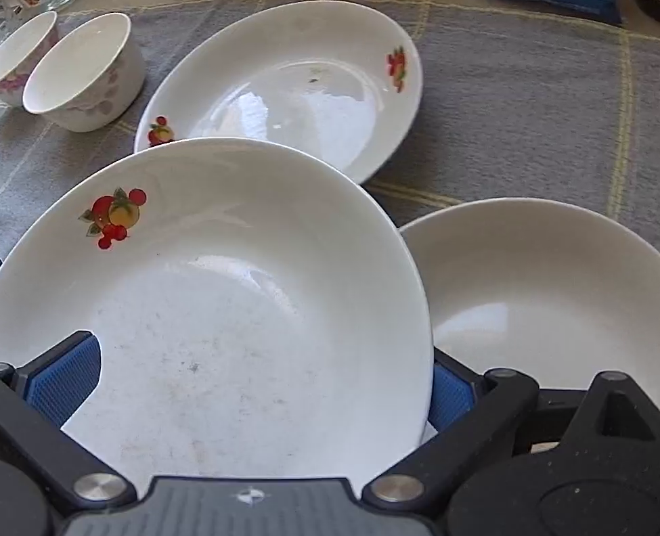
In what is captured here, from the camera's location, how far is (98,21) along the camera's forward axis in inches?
14.00

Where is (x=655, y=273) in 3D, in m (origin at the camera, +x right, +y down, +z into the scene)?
(0.133, 0.005, 0.173)

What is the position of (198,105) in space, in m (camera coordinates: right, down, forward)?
(-0.089, -0.112, 0.324)

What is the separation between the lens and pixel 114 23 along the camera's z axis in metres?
0.350

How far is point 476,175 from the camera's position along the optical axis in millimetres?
254

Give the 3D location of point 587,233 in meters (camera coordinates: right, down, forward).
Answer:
(0.110, -0.012, 0.192)

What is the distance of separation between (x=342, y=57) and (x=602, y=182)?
181mm

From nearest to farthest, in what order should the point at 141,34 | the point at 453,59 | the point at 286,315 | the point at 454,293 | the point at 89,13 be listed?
1. the point at 286,315
2. the point at 454,293
3. the point at 453,59
4. the point at 141,34
5. the point at 89,13

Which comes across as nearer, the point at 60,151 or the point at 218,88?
the point at 218,88

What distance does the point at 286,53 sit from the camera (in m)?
0.324

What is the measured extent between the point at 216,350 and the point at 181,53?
30.5 centimetres

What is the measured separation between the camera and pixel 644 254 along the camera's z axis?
17.6 centimetres

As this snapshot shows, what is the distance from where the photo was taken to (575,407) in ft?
0.288

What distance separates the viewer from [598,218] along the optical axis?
0.188 m

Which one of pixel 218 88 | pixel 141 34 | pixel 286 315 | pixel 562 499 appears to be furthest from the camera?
pixel 141 34

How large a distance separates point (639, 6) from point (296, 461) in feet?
1.160

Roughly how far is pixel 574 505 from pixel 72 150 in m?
0.414

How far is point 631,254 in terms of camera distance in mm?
181

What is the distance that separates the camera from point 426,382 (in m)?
0.113

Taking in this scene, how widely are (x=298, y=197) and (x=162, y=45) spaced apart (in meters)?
0.324

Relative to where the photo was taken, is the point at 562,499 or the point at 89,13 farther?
the point at 89,13

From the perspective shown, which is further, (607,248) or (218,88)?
(218,88)

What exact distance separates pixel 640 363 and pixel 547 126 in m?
0.138
